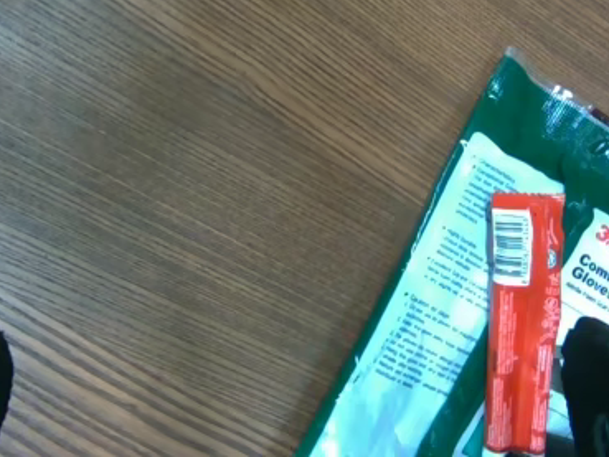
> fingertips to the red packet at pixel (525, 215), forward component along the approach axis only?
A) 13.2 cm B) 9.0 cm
A) 13.2 cm
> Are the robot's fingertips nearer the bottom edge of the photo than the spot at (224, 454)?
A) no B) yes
A) no
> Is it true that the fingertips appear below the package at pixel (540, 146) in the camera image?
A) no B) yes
B) yes
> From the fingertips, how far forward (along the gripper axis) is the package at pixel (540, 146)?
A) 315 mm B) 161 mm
B) 161 mm
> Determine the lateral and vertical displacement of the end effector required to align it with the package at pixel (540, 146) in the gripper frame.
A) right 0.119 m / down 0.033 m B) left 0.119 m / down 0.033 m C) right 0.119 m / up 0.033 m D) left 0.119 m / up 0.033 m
A) right 0.119 m / down 0.033 m
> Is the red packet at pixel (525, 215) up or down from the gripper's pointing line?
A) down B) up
A) down
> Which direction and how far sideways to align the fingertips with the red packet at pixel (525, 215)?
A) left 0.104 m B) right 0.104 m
B) right 0.104 m
